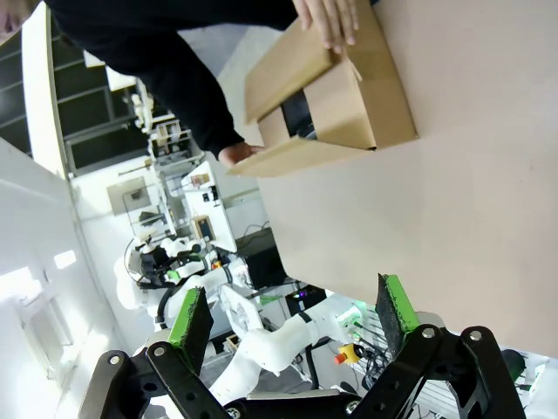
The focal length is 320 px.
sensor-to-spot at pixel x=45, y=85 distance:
422.9 cm.
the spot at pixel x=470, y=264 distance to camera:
44.5 cm.
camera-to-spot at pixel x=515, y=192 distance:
34.1 cm.
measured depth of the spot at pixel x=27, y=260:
237.2 cm.
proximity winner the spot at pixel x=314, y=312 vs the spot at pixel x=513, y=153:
The spot at pixel x=513, y=153.
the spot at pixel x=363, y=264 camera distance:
71.5 cm.
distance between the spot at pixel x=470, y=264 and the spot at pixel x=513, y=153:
19.7 cm.
